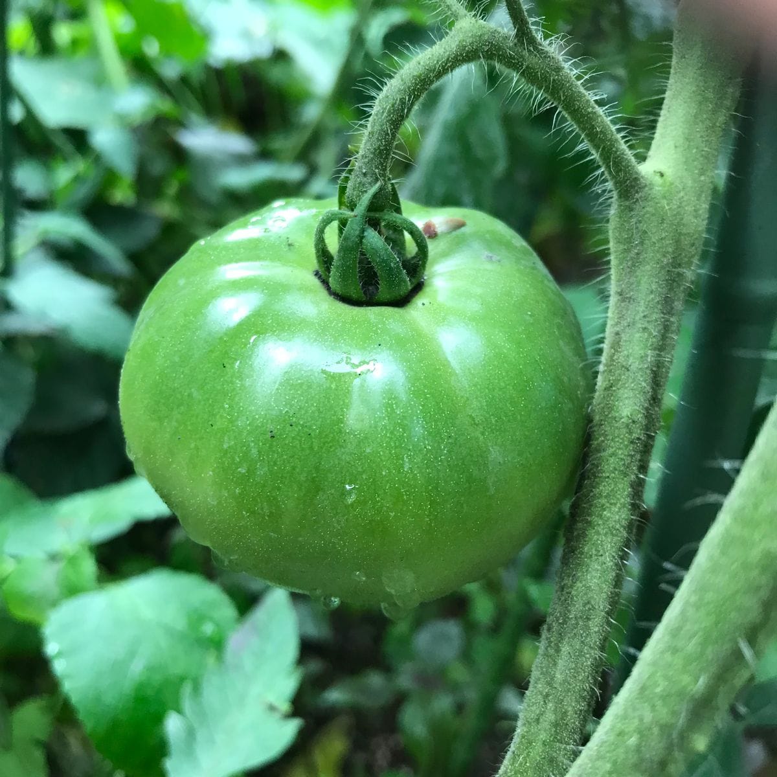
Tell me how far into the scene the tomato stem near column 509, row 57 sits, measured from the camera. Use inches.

7.0 inches

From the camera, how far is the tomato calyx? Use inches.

7.3 inches

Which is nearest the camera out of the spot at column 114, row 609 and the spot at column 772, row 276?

the spot at column 772, row 276

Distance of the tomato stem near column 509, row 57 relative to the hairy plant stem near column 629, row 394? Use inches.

2.3 inches

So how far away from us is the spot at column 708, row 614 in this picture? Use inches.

5.8 inches

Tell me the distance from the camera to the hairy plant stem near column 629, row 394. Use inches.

7.2 inches

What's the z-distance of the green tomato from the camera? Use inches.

6.7 inches

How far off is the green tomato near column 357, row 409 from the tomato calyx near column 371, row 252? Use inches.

1.2 inches

